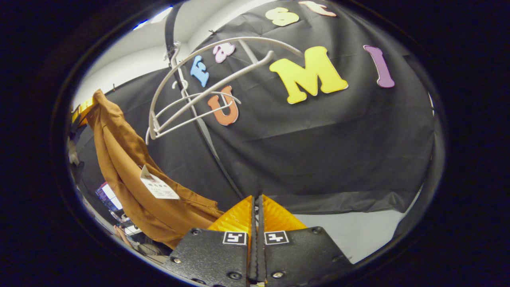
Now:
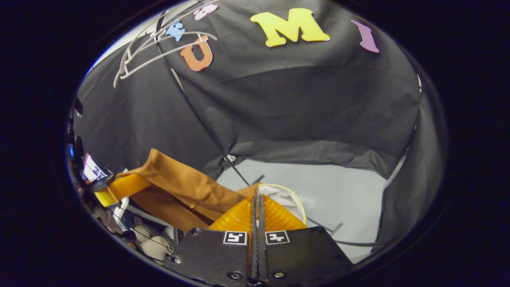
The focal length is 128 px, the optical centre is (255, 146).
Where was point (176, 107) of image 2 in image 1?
[204, 157]
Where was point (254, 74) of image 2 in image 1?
[278, 134]
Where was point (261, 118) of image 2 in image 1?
[286, 175]
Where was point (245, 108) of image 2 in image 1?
[271, 165]
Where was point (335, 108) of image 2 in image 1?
[356, 161]
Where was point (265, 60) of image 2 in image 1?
[288, 120]
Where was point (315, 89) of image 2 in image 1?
[337, 146]
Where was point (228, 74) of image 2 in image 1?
[254, 132]
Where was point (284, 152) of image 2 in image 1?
[307, 205]
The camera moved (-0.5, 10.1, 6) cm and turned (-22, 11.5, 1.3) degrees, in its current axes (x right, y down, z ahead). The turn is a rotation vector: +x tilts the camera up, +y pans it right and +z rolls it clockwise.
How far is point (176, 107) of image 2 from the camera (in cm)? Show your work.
Match in image 1: (204, 157)
Lens distortion: too large to triangulate
Depth by eye ≈ 84.1 cm
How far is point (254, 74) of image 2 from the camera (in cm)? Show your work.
Match in image 1: (278, 134)
Lens distortion: too large to triangulate
Depth by eye ≈ 61.9 cm
